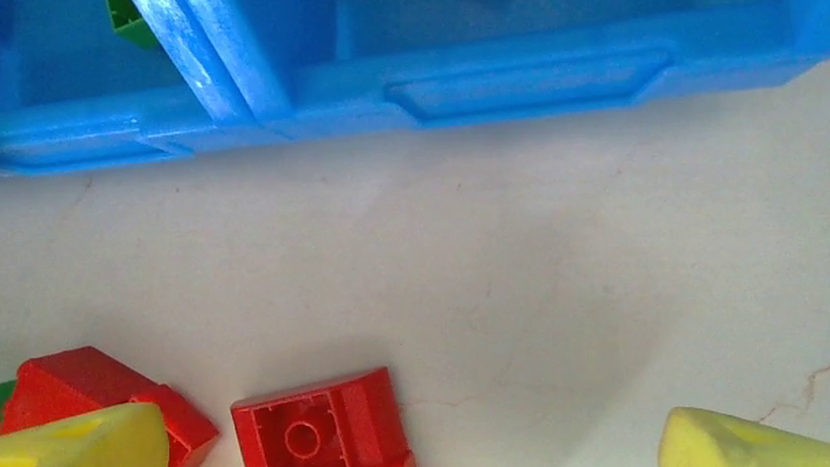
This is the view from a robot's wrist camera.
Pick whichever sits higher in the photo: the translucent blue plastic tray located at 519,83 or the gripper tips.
the translucent blue plastic tray located at 519,83

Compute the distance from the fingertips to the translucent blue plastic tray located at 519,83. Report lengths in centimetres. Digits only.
9.9

